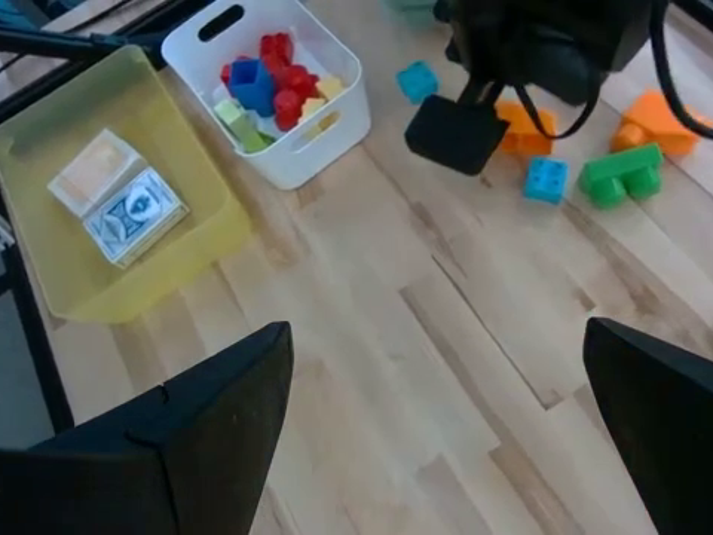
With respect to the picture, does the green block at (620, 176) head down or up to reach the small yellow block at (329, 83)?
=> up
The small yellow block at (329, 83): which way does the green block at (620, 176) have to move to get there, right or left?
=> left
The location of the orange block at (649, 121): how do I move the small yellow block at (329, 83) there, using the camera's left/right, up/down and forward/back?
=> right: 292mm, down: 57mm, back: 68mm
